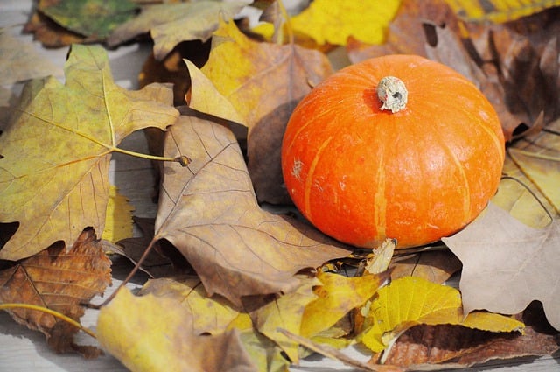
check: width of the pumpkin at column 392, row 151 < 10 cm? No.
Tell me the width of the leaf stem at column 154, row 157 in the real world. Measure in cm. About 0.3 cm.
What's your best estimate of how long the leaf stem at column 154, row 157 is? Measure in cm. About 5.5 cm.
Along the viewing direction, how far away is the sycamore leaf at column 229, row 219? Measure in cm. About 69.9 cm.
